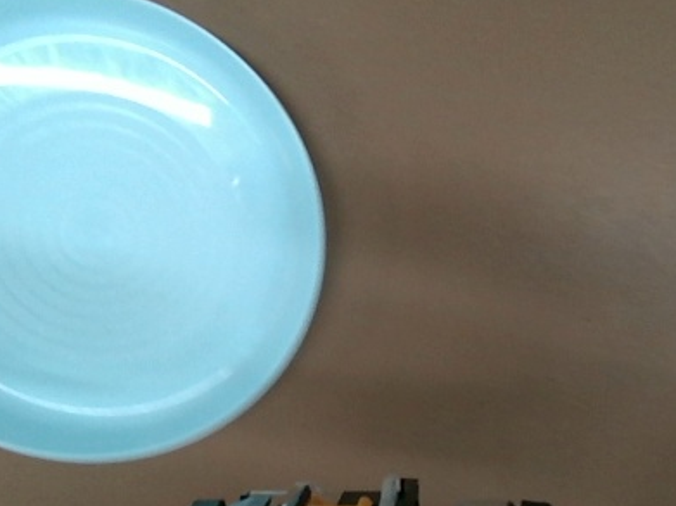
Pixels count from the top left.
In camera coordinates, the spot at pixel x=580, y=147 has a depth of 29.2 centimeters.
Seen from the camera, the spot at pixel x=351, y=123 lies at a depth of 28.6 centimeters.
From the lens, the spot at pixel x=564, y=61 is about 28.6 centimeters away.
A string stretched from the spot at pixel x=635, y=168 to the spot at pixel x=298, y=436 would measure 19.7 centimeters.
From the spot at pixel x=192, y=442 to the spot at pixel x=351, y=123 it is 15.7 centimeters.
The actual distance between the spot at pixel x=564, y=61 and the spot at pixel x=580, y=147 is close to 3.8 centimeters.
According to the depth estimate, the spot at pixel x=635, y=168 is 29.5 centimeters from the camera.
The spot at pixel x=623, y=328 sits 30.6 centimeters from the camera.
